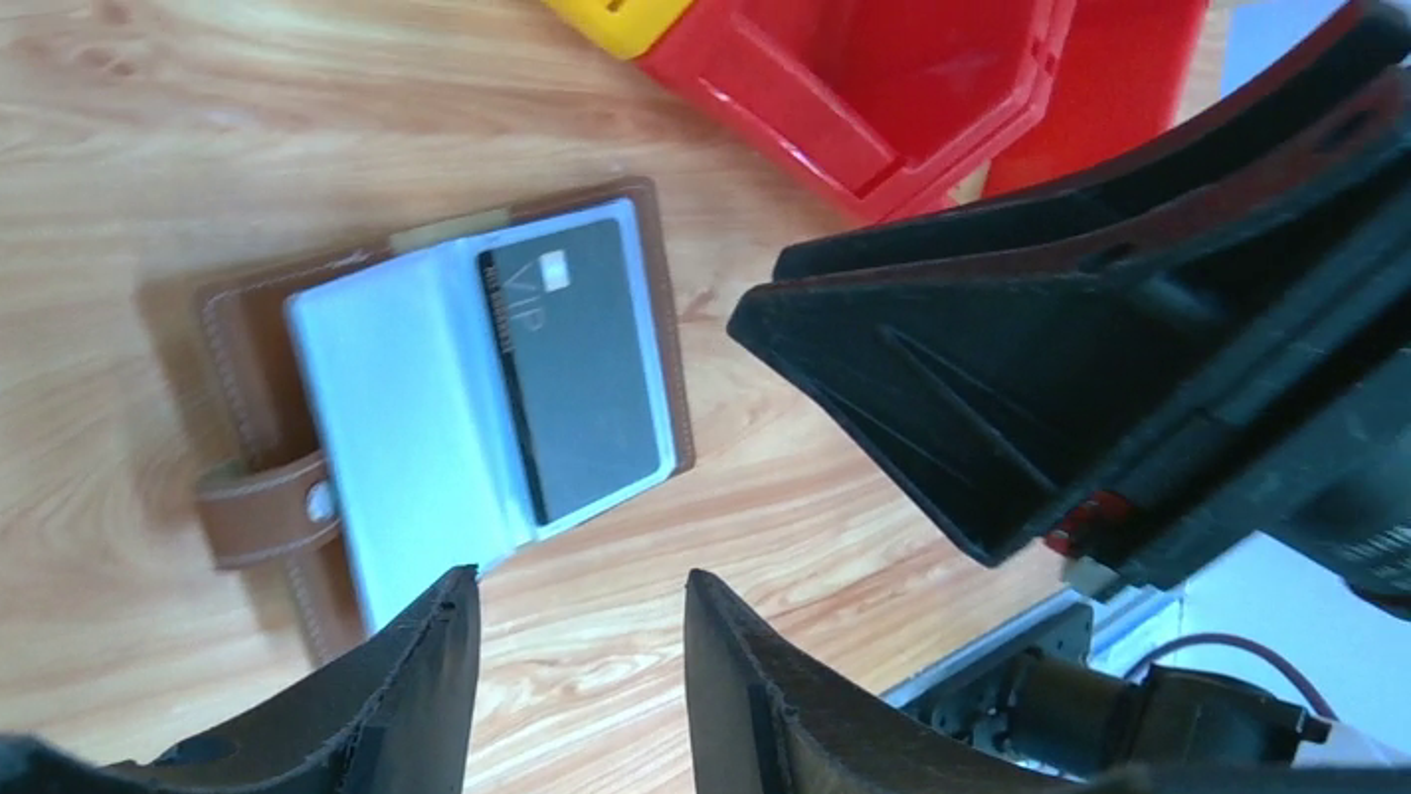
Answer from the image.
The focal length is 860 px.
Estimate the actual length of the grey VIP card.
0.083 m
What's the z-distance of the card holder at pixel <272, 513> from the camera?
0.205 m
